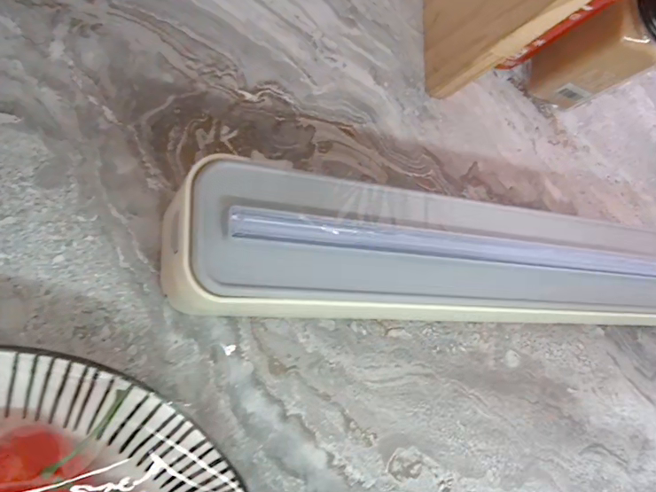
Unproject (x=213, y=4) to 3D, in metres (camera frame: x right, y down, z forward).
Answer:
(-0.053, -0.111, 0.313)

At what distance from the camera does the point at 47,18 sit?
28.1 centimetres

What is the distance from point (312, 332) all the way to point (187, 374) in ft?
0.203

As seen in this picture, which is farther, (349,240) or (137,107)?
(137,107)

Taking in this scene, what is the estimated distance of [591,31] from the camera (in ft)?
1.111

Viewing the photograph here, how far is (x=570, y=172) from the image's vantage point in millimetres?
401

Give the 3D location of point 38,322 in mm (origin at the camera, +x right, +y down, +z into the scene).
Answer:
(-112, 29, 258)

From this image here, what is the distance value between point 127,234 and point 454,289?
14.6cm

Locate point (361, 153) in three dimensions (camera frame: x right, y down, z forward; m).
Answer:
(0.021, -0.047, 0.333)

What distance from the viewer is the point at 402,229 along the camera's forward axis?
25.9 cm

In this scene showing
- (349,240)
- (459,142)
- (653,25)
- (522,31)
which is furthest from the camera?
(459,142)

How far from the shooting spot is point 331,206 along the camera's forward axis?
250 mm

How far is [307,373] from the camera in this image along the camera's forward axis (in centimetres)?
29.8

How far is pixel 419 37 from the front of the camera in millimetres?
365

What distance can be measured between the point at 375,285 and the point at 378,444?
9.6 centimetres

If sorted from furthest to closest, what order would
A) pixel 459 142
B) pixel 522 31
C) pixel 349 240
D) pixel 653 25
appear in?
pixel 459 142 > pixel 653 25 > pixel 522 31 > pixel 349 240

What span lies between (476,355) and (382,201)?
0.130 metres

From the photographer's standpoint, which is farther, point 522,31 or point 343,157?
point 343,157

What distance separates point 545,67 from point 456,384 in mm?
199

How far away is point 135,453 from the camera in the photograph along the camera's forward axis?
0.241 meters

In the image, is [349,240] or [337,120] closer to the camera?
[349,240]

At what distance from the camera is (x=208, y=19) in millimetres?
311

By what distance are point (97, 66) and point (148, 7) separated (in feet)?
0.123
